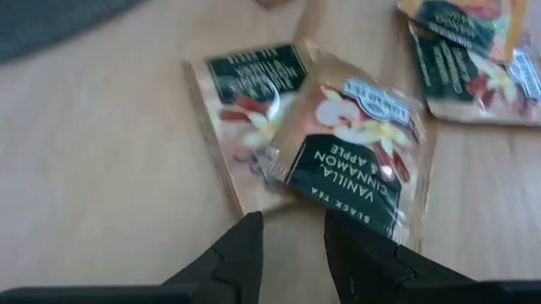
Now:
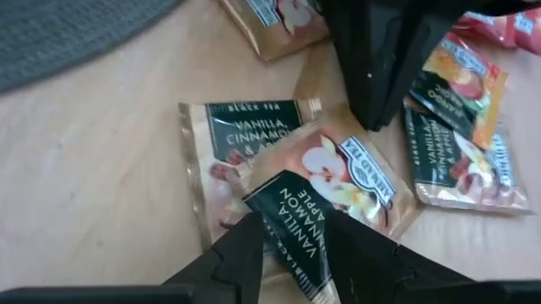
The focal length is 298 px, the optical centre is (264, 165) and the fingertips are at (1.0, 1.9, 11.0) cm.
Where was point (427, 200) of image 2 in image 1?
[441, 116]
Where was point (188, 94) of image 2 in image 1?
[192, 49]
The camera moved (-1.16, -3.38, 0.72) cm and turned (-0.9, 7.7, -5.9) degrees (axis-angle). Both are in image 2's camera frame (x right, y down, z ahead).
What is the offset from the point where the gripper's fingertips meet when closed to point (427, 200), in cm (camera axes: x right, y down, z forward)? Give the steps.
In image 1: (441, 116)
Lens distortion: small
Without the rotation = (441, 116) rotated by (0.9, -7.7, 5.9) degrees = (395, 130)
Disparity in y = 130 - 200 = -70 px
Pixels from centre = 130 - 165 = -35 px
Depth = (focal length * move down - pixels from centre * move ahead) / disparity = (298 * (-3.38) - (-35) * 0.72) / (-70) = (-1007.24 - (-25.2)) / (-70) = -982.04 / (-70) = 14.0 cm
Right of the camera = (x - centre x) * depth / focal length = (427 - 264) * 14.0 / 298 = 7.7 cm
Down from the camera = (y - centre y) * depth / focal length = (200 - 165) * 14.0 / 298 = 1.6 cm
From the fingertips = (right, down, depth) - fingertips = (7.7, 1.6, 14.0) - (1.0, 1.9, 11.0) = (6.7, -0.3, 3.0) cm
Between the fingers? no
